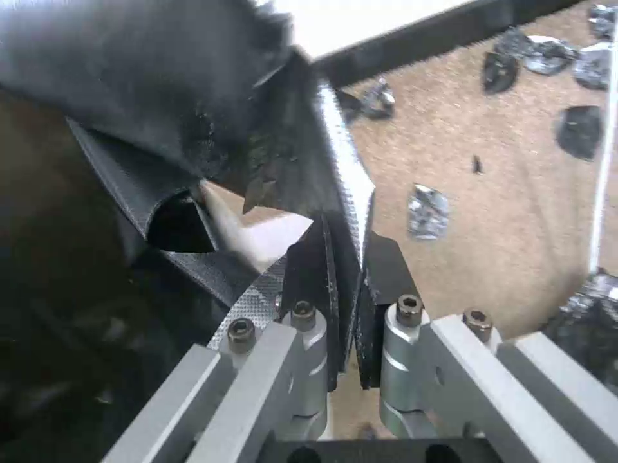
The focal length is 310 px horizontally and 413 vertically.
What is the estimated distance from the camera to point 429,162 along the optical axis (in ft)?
1.477

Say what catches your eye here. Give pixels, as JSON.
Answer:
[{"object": "bag", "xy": [194, 98]}]

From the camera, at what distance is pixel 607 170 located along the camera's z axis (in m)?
0.386

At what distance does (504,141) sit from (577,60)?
0.138m

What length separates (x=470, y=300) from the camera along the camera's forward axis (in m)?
0.386

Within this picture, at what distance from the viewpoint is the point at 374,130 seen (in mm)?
489

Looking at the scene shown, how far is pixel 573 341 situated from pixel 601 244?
0.390 feet

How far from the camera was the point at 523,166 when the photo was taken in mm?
415

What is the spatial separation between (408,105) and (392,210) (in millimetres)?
136

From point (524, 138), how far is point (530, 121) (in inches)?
0.89

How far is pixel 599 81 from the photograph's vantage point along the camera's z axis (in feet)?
1.374

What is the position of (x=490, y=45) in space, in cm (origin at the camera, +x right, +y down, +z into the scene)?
(28.1, -21.4, 47.5)

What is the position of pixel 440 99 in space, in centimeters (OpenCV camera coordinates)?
(20.1, -15.0, 47.3)

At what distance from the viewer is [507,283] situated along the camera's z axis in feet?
1.252

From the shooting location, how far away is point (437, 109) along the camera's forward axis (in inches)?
18.51
